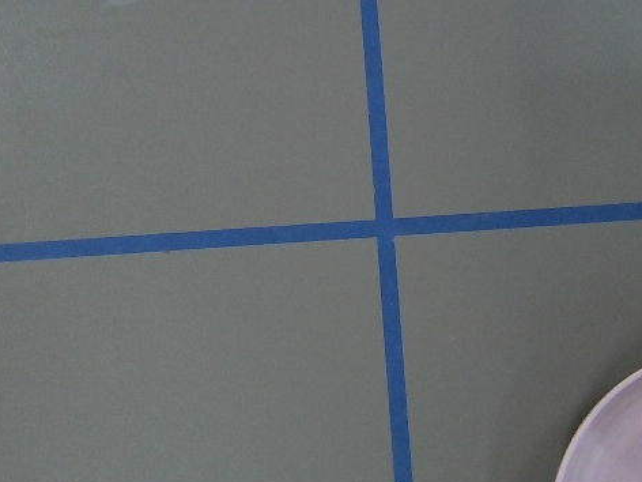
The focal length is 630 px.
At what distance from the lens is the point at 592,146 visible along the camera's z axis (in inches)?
14.07

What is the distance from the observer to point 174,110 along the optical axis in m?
0.370

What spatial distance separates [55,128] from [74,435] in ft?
0.569

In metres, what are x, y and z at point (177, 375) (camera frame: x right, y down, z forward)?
(-0.080, 0.075, 0.364)

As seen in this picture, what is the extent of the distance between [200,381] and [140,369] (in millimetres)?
34

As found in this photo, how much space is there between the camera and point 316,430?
360mm

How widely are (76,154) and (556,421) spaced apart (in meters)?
0.313

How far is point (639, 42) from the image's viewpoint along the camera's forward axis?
0.358 m

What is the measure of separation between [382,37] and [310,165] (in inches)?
3.43

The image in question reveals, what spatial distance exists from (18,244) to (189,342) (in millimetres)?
113

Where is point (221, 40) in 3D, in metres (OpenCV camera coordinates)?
(-0.059, -0.118, 0.370)

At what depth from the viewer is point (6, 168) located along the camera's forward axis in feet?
1.224

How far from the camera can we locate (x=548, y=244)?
1.171ft

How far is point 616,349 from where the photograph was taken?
13.90 inches

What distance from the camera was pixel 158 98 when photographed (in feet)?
1.215

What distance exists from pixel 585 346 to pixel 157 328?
0.243 metres

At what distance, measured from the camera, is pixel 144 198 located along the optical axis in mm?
369

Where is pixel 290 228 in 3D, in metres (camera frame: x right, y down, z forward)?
(-0.017, -0.008, 0.364)
